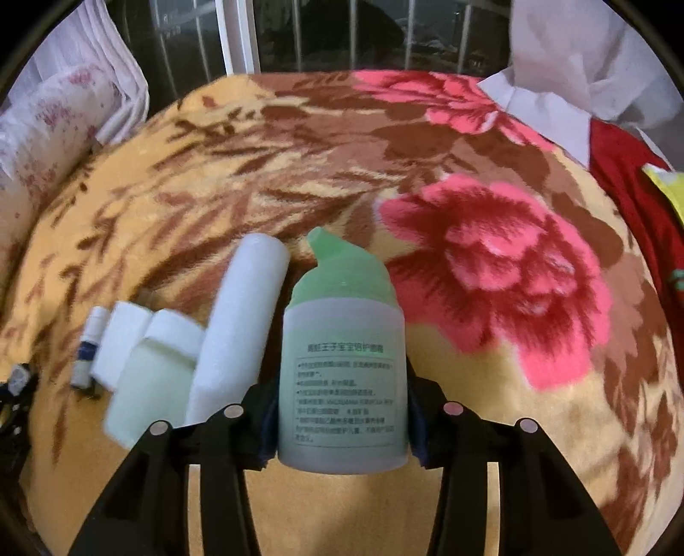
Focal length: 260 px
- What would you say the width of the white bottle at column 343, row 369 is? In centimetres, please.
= 4.1
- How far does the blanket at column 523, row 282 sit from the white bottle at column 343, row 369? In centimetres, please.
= 13.7
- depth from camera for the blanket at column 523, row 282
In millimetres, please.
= 141
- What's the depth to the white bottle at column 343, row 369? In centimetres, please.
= 7.4
